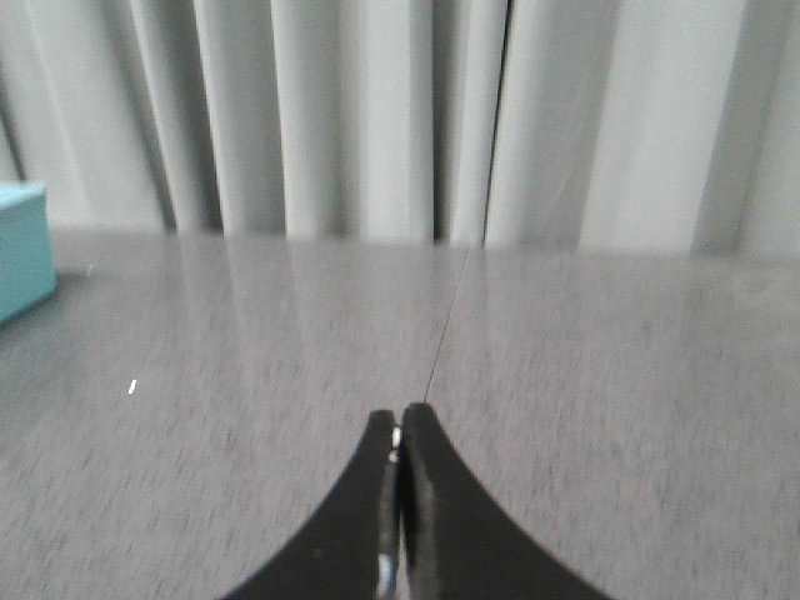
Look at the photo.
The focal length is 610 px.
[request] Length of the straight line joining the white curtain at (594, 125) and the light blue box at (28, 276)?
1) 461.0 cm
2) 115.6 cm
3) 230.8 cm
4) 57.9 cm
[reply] 4)
